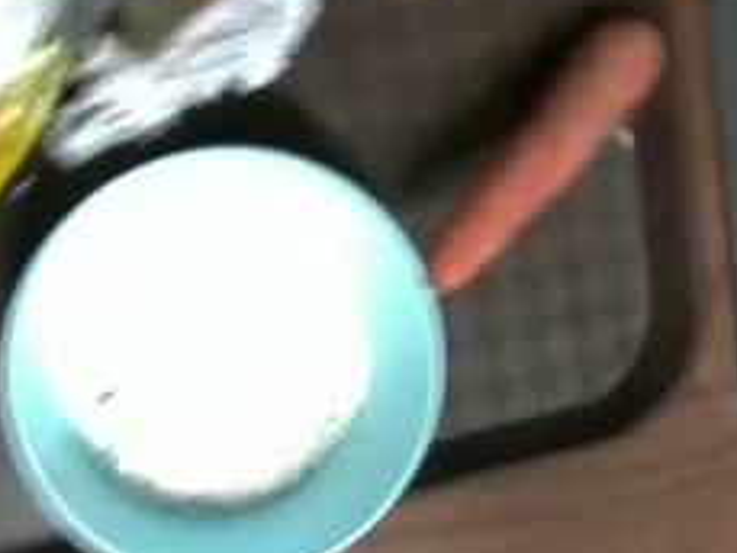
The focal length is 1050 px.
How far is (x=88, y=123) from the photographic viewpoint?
28.7cm

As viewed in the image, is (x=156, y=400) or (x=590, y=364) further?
(x=590, y=364)

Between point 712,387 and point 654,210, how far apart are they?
2.84 inches

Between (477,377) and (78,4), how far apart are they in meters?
0.173

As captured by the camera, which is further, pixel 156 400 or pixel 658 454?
pixel 658 454

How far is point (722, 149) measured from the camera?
38.8cm

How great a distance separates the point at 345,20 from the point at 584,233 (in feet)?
0.359

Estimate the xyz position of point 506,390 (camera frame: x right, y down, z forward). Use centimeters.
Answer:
(4.8, 4.0, 36.1)

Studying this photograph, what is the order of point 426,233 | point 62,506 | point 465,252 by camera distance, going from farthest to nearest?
point 426,233 → point 465,252 → point 62,506

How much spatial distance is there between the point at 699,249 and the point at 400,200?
0.359 ft

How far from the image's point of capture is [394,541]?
349mm

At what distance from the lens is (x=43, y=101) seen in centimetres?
29.4

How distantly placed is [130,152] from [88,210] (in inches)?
1.62

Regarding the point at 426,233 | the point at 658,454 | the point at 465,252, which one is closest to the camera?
the point at 465,252

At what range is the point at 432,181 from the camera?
0.350m

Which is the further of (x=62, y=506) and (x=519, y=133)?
(x=519, y=133)

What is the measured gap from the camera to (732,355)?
0.395 metres

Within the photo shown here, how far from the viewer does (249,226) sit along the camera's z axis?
32.1 centimetres

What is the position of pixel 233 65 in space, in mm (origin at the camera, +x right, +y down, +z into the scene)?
(-37, -58, 295)

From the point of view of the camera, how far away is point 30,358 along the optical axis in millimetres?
288

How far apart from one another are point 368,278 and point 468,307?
0.167 feet

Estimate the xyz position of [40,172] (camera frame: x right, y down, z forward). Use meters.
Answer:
(-0.096, -0.030, 0.308)

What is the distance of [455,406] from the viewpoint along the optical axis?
1.163 feet
